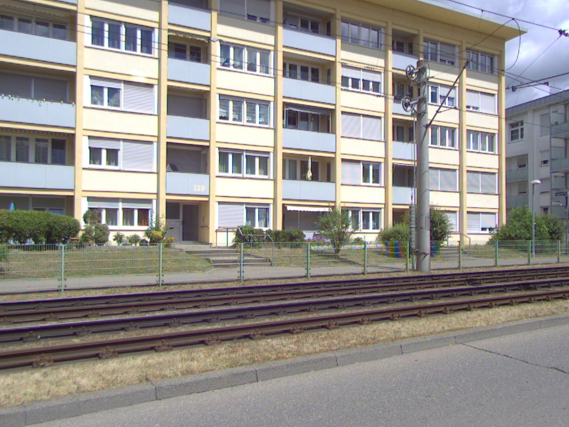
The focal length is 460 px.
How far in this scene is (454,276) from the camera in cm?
1490

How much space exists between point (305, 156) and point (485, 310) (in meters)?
18.8

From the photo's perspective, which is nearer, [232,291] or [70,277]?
[232,291]

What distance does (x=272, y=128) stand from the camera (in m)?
24.8

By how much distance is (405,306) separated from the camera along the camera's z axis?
9.17 meters

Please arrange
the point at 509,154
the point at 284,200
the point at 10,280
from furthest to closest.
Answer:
the point at 509,154 > the point at 284,200 > the point at 10,280

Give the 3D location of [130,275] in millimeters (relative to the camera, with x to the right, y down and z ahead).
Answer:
(-4624, 1779, 13546)

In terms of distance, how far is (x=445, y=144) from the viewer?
31.1 m

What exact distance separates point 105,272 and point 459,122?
2551cm

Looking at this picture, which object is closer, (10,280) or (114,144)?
(10,280)

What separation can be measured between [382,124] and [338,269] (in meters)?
14.8

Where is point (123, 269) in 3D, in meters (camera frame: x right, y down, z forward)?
(-5.14, 1.72, 14.40)

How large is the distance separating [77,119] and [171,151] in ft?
15.7

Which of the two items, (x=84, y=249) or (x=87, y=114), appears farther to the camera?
(x=87, y=114)

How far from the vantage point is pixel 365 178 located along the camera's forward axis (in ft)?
92.5

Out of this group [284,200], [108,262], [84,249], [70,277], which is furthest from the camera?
[284,200]

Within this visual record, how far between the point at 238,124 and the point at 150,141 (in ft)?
15.2

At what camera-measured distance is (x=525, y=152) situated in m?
49.4

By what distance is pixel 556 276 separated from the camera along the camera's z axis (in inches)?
602

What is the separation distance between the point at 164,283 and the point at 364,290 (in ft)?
17.4

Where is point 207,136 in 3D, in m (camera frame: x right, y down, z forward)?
(-3.85, -3.66, 22.74)

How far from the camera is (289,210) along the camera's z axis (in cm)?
2626

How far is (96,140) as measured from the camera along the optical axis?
20429 millimetres
